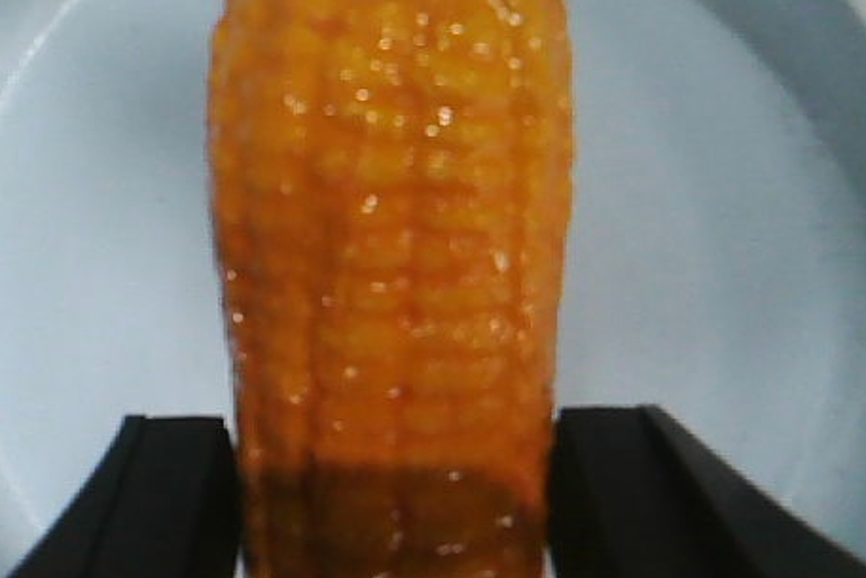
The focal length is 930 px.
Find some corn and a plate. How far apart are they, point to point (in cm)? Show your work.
Corn: pixel (393, 63), depth ~ 8.9 cm
Plate: pixel (768, 289), depth ~ 15.6 cm
Offset in the image plane ~ 6.8 cm
Depth offset = 15.6 - 8.9 = 6.7 cm
Straight-line distance = sqrt(offset in the image plane**2 + depth offset**2) = sqrt(6.8**2 + 6.7**2) = 9.5 cm
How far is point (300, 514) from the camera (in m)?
0.10
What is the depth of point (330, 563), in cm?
9.9
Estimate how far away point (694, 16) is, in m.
0.15
